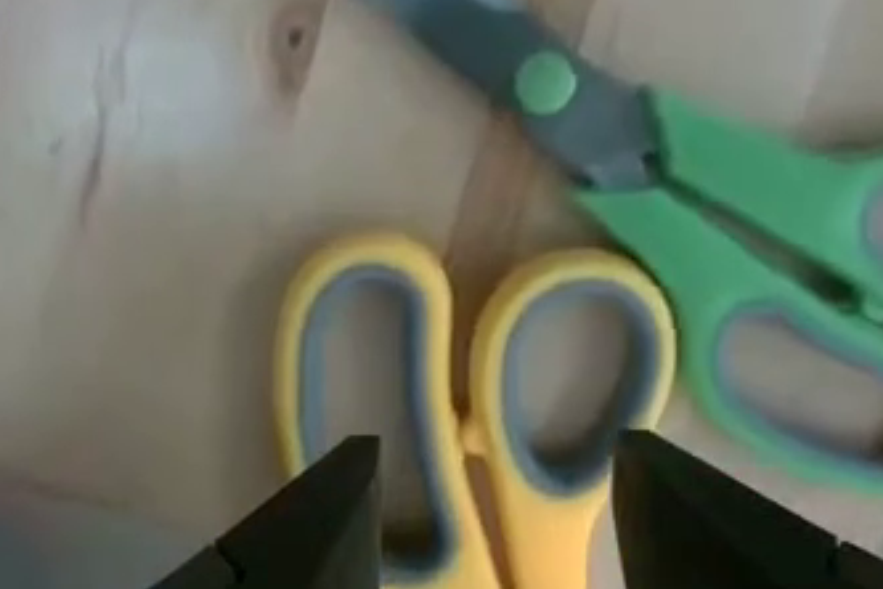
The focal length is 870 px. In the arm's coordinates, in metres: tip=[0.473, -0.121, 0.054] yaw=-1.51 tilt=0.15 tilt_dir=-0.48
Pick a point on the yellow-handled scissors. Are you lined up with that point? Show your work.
Yellow-handled scissors: at (486, 460)
Going straight down, the gripper lands at: (469, 370)
Gap right in the picture ≈ 0.004 m
Gap up in the picture ≈ -0.018 m
Picture right, in the arm's axes = (cos(yaw), sin(yaw)) = (cos(-1.51), sin(-1.51)) = (0.061, -0.998)
Picture up, in the arm's axes = (-sin(yaw), cos(yaw)) = (0.998, 0.061)
Move = gap right × picture right + gap up × picture up = 0.004 × (0.061, -0.998) + (-0.018) × (0.998, 0.061) = (-0.018, -0.005) m
New position = tip + move = (0.473, -0.121) + (-0.018, -0.005) = (0.455, -0.126) m
Distance to move = √((-0.018)² + (-0.005)²) = 0.019 m
Lined up (within 0.02 m)? 0.019 < 0.02, so yes
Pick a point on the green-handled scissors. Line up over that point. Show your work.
Green-handled scissors: at (796, 234)
Going straight down, the gripper lands at: (469, 370)
Gap right in the picture ≈ 0.060 m
Gap up in the picture ≈ 0.024 m
Picture right, in the arm's axes = (cos(yaw), sin(yaw)) = (cos(-1.51), sin(-1.51)) = (0.061, -0.998)
Picture up, in the arm's axes = (-sin(yaw), cos(yaw)) = (0.998, 0.061)
Move = gap right × picture right + gap up × picture up = 0.060 × (0.061, -0.998) + 0.024 × (0.998, 0.061) = (0.028, -0.058) m
New position = tip + move = (0.473, -0.121) + (0.028, -0.058) = (0.501, -0.179) m
Distance to move = √(0.028² + (-0.058)²) = 0.064 m
Lined up before the move (within 0.02 m)? 0.064 ≥ 0.02, so no
